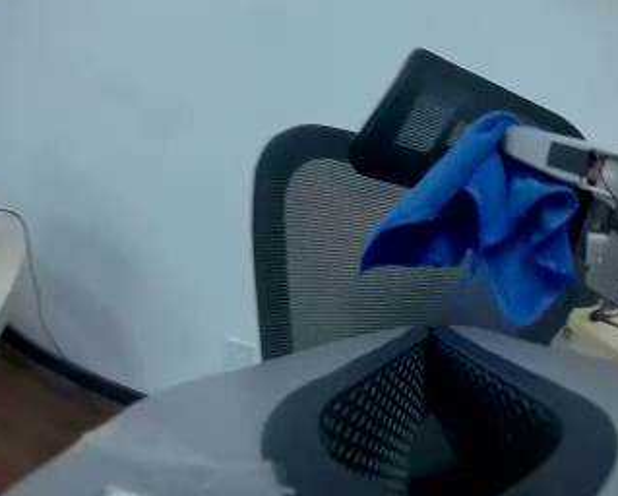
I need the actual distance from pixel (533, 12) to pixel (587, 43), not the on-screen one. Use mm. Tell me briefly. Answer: Roughly 216 mm.
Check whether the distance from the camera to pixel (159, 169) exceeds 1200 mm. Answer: No
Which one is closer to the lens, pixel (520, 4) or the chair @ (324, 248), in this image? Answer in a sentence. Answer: It's the chair @ (324, 248).
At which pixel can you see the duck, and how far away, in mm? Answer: I can't spot any duck.
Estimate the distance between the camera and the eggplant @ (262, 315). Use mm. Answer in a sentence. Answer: I can't tell, because I don't see any eggplant.
